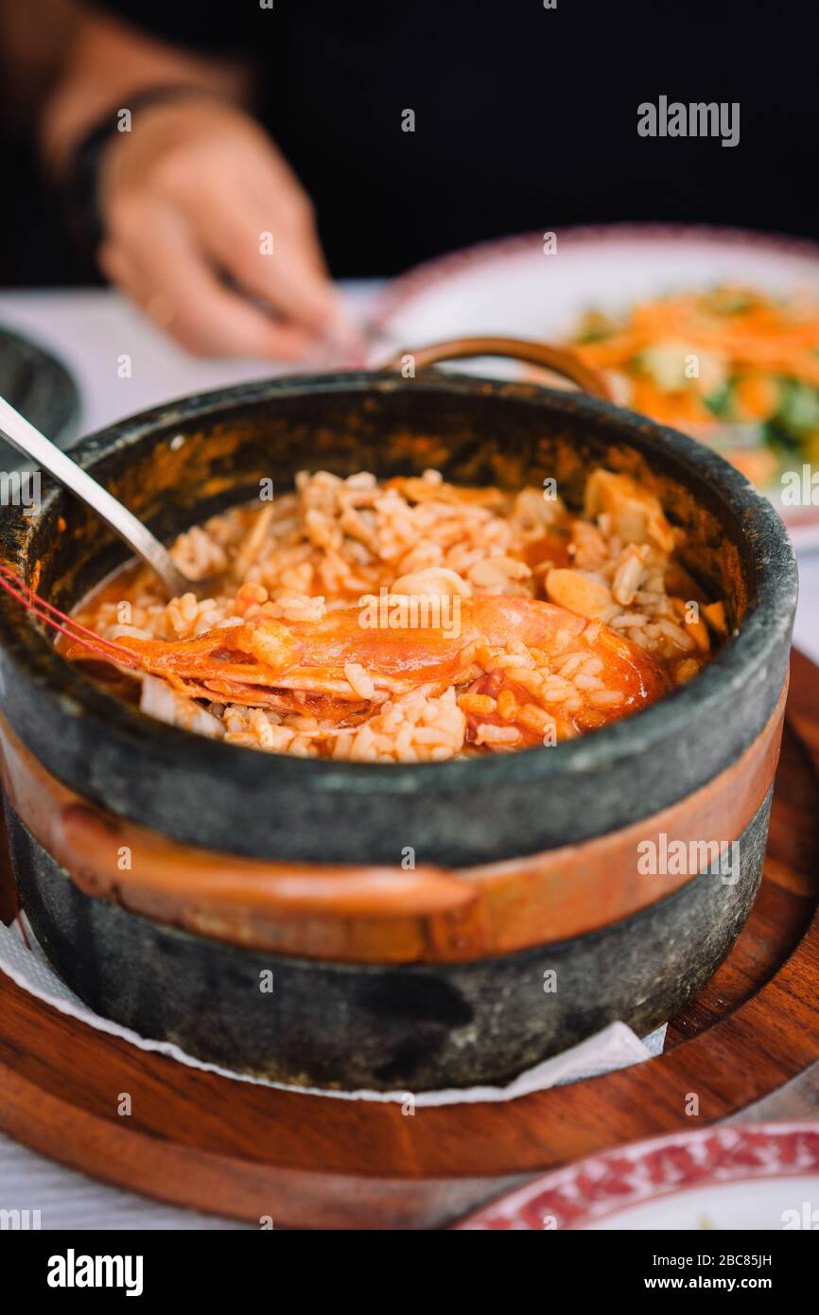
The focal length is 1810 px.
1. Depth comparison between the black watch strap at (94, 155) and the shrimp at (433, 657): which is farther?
black watch strap
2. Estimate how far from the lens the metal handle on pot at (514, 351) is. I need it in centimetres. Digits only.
58.5
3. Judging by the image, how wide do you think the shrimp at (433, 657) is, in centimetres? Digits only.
3.5
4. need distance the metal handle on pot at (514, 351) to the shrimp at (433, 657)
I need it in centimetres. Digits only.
13.2
